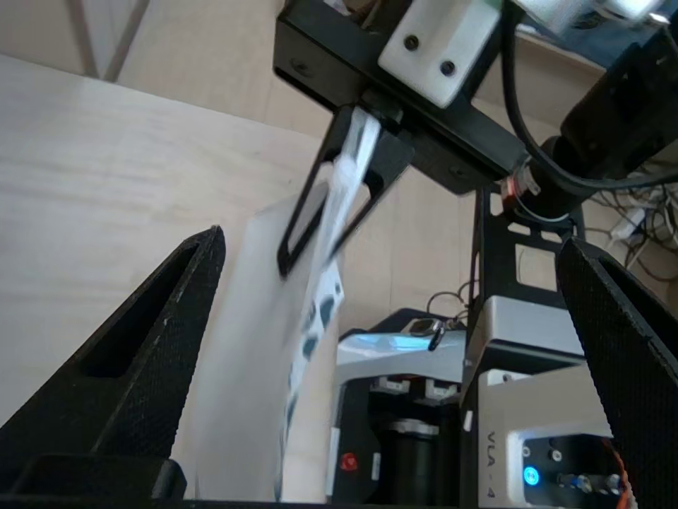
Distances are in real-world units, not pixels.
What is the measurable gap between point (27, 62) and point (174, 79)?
3.558 ft

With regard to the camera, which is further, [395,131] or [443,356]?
[443,356]

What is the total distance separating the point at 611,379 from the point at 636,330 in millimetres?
14

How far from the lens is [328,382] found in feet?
0.90

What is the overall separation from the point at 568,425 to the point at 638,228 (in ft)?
4.56

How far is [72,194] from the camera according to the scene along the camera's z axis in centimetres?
27.8

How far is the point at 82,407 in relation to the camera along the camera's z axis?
7.0 cm

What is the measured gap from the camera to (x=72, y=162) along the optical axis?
0.28 metres

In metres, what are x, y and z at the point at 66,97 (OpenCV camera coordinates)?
(-0.175, -0.101, 0.300)

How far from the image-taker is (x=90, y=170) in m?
0.29

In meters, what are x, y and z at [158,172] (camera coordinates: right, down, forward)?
(-0.115, -0.053, 0.298)

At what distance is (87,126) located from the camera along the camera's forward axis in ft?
0.97

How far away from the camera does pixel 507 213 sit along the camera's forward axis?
573 mm

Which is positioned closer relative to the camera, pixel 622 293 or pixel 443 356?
pixel 622 293

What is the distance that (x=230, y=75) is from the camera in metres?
1.35

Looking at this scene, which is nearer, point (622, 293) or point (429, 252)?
point (622, 293)

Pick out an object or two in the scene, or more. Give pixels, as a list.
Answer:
- bag (270, 332)
